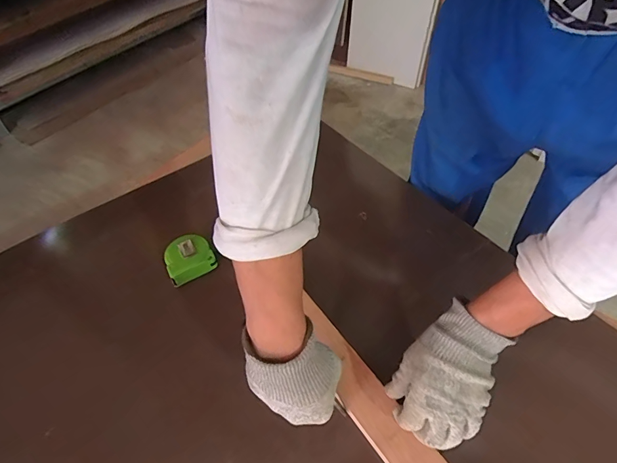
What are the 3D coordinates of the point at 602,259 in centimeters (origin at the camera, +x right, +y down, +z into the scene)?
(23.3, 2.2, 30.5)

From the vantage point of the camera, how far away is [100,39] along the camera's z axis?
167.4 cm

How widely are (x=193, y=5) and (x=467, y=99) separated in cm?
194.6

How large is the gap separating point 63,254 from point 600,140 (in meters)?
0.840

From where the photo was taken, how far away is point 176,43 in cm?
194.0

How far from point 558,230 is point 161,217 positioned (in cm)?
66.5

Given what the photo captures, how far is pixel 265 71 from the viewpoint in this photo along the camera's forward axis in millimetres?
252

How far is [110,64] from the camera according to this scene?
1747 mm

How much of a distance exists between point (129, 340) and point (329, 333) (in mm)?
412

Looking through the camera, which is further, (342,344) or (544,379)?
(544,379)

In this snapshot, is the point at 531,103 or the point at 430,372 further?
the point at 531,103

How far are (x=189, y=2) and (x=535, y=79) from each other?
2.017 metres

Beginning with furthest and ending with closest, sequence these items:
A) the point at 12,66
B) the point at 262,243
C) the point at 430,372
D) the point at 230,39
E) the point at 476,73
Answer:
the point at 12,66
the point at 476,73
the point at 430,372
the point at 262,243
the point at 230,39

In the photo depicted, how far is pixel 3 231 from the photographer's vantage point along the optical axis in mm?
1232

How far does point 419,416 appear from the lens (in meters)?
0.399

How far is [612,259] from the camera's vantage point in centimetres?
30.0

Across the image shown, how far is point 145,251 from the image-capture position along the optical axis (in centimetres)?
72.5

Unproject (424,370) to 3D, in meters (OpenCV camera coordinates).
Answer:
(0.123, 0.148, 0.405)

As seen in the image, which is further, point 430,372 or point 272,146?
point 430,372

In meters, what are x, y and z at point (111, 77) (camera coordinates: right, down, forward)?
(-0.923, -0.719, 1.720)

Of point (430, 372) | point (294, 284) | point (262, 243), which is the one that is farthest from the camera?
point (430, 372)

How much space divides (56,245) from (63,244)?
1.1 cm

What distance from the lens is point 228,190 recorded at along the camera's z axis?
28.5cm
